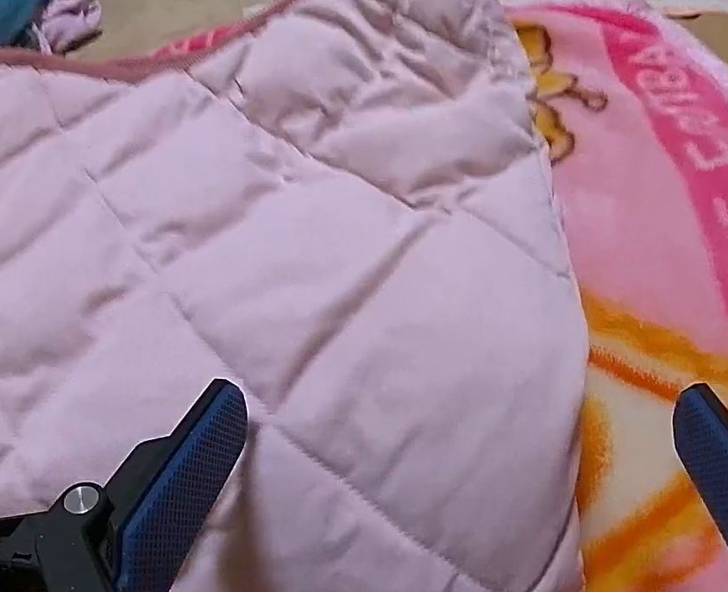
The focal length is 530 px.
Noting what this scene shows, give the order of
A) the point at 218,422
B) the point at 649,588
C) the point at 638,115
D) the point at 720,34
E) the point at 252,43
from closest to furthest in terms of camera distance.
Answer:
the point at 218,422, the point at 649,588, the point at 252,43, the point at 638,115, the point at 720,34

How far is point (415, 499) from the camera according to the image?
0.12 meters

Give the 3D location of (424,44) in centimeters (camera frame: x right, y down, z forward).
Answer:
(2.0, -9.2, 17.9)

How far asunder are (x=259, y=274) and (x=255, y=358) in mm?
30

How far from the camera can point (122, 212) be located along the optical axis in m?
0.18

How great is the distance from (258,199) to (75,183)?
0.307 ft

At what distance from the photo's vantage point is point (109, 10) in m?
1.09

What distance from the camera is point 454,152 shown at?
16.5cm

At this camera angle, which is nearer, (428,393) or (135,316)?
(428,393)

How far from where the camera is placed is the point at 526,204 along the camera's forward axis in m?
0.15

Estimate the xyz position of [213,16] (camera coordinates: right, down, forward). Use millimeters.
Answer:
(-271, -452, 775)

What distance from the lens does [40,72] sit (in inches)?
9.48

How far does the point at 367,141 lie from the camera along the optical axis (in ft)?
0.58

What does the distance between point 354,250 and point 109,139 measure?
0.475ft

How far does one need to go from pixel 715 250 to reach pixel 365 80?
0.20 meters

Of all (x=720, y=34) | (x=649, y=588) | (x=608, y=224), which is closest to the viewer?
(x=649, y=588)

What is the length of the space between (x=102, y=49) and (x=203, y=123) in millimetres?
827

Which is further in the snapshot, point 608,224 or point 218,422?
point 608,224

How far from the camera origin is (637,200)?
0.879 feet

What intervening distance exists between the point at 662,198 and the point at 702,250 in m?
0.05

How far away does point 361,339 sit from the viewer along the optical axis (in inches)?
5.27

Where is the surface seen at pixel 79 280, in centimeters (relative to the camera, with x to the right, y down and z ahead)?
(-10.0, -0.3, 16.6)

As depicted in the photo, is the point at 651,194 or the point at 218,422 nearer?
the point at 218,422
